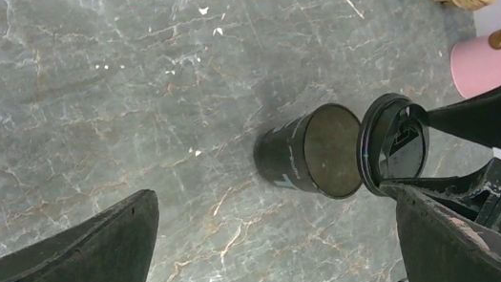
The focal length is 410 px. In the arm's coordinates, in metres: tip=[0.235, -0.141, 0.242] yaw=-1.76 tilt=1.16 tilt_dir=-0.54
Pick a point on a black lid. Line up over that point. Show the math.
Black lid: at (393, 134)
Going straight down, the gripper lands at: (95, 204)
Error right in the image ≈ 0.191 m
Error up in the image ≈ 0.056 m
Image right, in the arm's axes = (cos(yaw), sin(yaw)) = (cos(-1.76), sin(-1.76)) = (-0.188, -0.982)
Image up, in the arm's axes = (-sin(yaw), cos(yaw)) = (0.982, -0.188)
Move = error right × image right + error up × image up = 0.191 × (-0.188, -0.982) + 0.056 × (0.982, -0.188) = (0.019, -0.198) m
Goal = tip + move = (0.235, -0.141) + (0.019, -0.198) = (0.254, -0.339) m
Distance to move = √(0.019² + (-0.198)²) = 0.199 m
Already lined up (within 0.02 m)? 0.199 ≥ 0.02, so no
